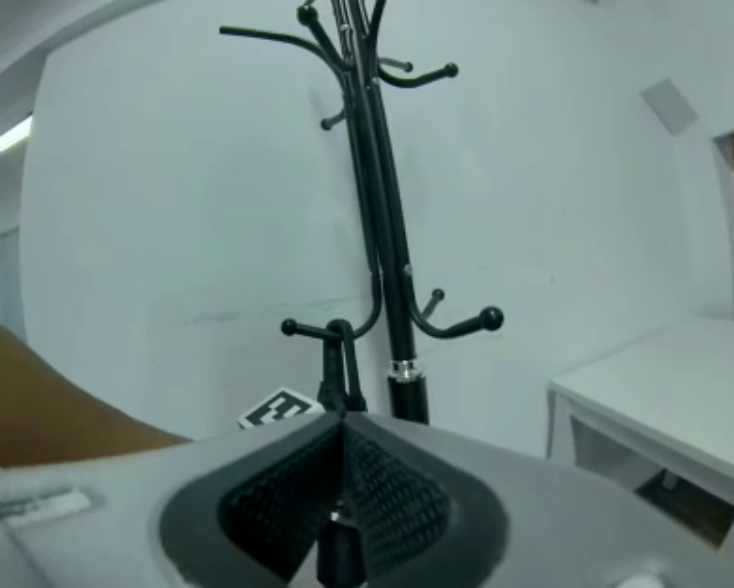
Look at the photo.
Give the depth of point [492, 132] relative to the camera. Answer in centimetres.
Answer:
68 cm
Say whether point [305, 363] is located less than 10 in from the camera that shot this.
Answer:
no
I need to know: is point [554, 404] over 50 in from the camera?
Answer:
no
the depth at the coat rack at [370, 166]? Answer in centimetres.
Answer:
33 cm
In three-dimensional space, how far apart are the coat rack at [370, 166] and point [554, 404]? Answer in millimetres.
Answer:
837 mm
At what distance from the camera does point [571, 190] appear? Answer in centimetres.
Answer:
71 cm
